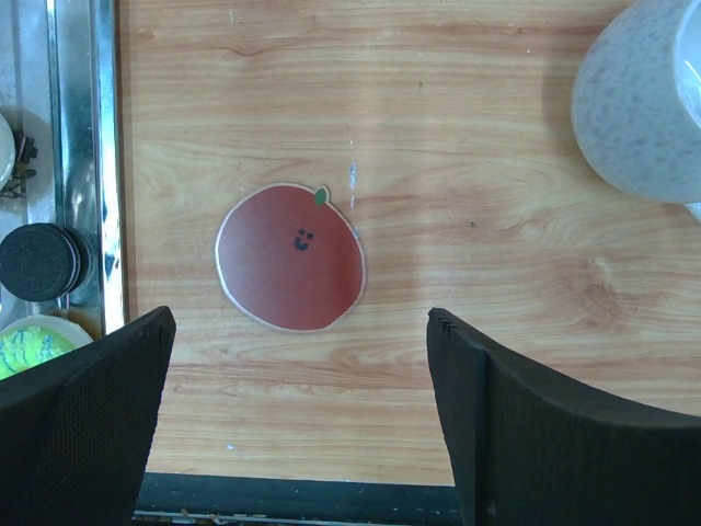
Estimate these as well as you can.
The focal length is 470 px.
Determine whether the steel tray at 84,164 must move left or right to become horizontally centred in the image. Answer: right
Answer right or left: where is the steel tray at 84,164 relative to the red apple coaster at 290,256 in the photo? Answer: left
Along the gripper's pointing axis, does a displacement of 30 centimetres leave the fingertips short of the plane level with the steel tray at 84,164? Answer: No
To reach the steel tray at 84,164, which vertical direction in the picture must the red apple coaster at 290,256 travel? Answer: up
